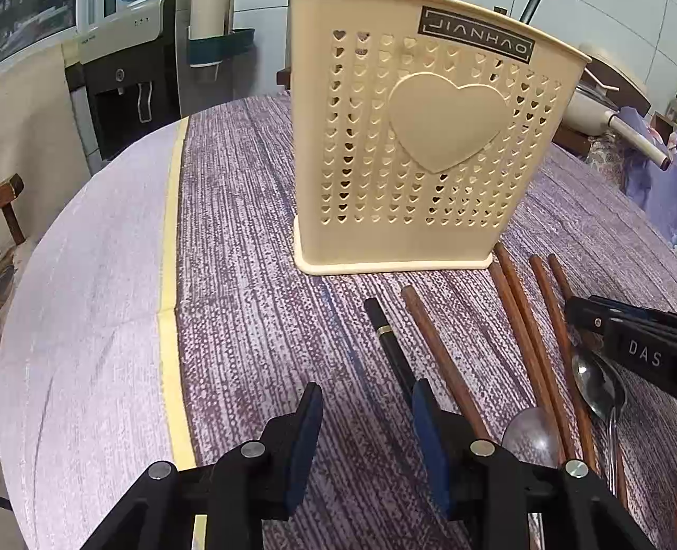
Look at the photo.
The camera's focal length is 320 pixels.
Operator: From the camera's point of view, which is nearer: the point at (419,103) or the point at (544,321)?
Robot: the point at (419,103)
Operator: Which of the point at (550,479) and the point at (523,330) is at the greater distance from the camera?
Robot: the point at (523,330)
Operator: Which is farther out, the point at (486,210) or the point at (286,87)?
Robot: the point at (286,87)
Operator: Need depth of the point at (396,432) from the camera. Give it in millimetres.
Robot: 125 millimetres
